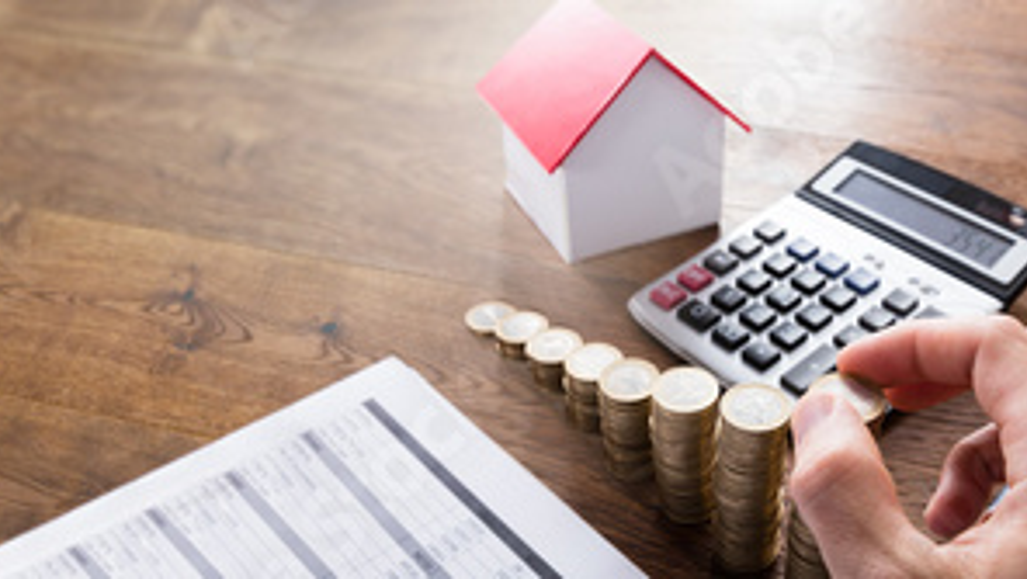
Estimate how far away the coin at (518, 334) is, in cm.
91.3
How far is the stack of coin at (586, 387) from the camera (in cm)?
84.0
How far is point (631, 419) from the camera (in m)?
0.79
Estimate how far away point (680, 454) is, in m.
0.76
